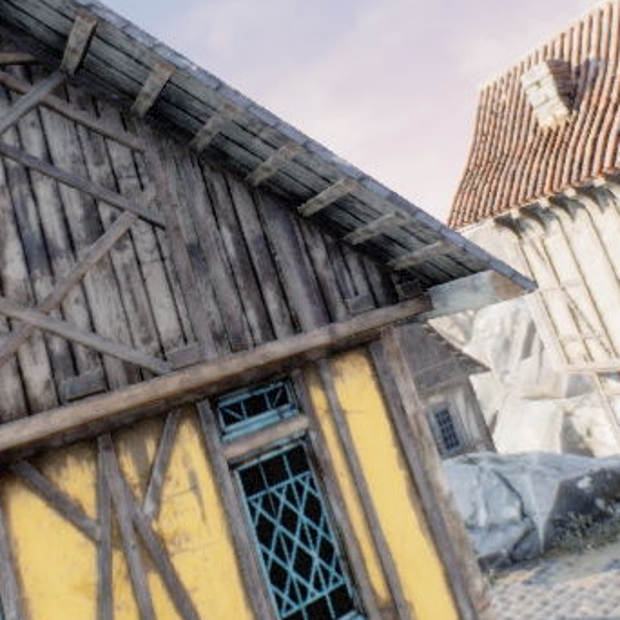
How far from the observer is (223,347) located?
3.99 metres

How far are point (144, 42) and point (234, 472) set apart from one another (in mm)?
2925

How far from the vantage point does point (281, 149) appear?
3862 millimetres

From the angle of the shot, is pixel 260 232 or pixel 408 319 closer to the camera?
pixel 260 232

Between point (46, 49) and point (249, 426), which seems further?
point (249, 426)

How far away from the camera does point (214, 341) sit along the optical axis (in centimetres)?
396

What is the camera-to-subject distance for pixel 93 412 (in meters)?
3.37

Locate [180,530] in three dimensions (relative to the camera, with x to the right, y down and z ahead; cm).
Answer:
(-86, 140, 386)

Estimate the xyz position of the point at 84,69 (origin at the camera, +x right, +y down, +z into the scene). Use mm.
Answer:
(-1559, -1671, 3653)

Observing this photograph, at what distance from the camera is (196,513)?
155 inches

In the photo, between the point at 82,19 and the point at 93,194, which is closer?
the point at 82,19

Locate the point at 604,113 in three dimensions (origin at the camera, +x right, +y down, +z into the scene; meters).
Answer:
(4.61, -3.23, 9.96)

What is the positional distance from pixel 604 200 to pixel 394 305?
6651 mm

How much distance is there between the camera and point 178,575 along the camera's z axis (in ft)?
12.5

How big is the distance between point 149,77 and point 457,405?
18203mm

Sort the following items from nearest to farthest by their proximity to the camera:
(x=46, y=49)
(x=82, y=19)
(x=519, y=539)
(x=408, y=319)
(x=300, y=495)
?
(x=82, y=19) → (x=46, y=49) → (x=300, y=495) → (x=408, y=319) → (x=519, y=539)

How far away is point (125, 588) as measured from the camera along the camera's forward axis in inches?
142

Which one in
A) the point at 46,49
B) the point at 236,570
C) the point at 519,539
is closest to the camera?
the point at 46,49

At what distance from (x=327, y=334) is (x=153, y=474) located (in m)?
1.57

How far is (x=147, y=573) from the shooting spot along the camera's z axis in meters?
3.70

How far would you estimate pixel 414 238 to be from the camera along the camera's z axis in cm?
453

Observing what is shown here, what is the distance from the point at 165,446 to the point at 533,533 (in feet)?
41.9

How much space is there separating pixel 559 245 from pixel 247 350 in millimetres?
8342
